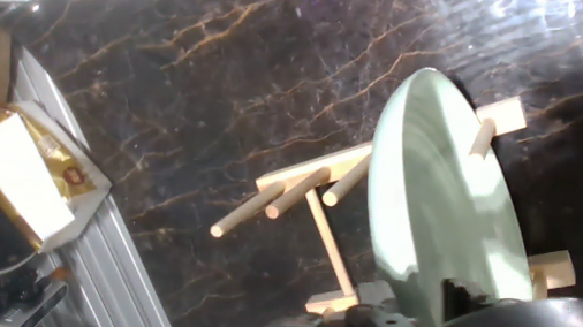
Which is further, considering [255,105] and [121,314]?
[121,314]

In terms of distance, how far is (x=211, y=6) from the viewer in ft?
1.38

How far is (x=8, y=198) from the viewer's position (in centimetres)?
48.4

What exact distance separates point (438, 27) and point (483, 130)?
3.31 inches

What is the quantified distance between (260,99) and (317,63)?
0.06 metres

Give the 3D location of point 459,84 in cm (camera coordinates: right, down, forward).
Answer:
(11.6, -5.5, 35.6)

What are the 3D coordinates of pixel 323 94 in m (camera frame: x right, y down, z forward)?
(0.024, -0.053, 0.401)

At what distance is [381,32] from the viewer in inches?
14.57

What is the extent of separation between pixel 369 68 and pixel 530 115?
0.12 meters

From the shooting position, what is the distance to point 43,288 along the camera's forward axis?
53.8 cm

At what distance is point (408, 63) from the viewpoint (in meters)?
0.37

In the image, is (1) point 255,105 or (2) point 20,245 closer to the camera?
(1) point 255,105

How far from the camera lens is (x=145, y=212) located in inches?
20.10

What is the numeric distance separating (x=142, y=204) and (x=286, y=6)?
238 mm

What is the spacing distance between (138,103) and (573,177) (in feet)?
1.18

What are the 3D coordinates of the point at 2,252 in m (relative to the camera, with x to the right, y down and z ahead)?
(-0.291, 0.091, 0.550)

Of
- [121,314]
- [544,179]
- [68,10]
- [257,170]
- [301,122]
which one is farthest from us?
[121,314]

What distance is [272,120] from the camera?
1.396 ft

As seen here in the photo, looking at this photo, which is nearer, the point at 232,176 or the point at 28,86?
the point at 232,176

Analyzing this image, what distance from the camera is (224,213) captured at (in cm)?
47.1

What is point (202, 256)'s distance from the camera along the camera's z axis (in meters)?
0.49

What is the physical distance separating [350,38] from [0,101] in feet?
1.19

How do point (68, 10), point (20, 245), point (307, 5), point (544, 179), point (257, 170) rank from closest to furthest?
point (544, 179) → point (307, 5) → point (257, 170) → point (68, 10) → point (20, 245)
